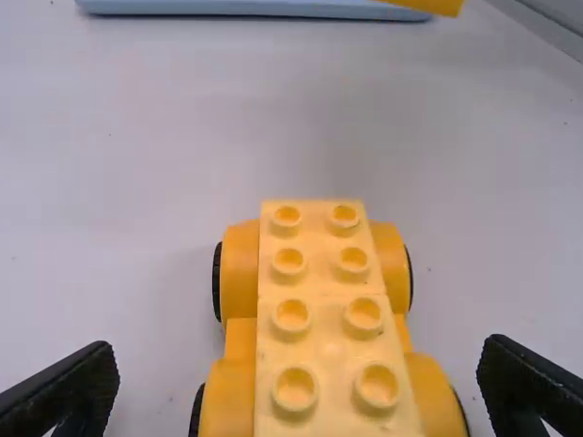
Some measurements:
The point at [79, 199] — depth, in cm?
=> approximately 17.6 cm
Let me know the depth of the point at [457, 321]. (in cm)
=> approximately 13.2 cm
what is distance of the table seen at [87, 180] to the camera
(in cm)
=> approximately 18.6 cm
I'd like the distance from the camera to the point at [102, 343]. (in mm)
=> approximately 90 mm
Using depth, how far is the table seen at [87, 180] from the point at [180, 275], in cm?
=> approximately 8.2 cm
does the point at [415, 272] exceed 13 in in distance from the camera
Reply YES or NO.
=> NO
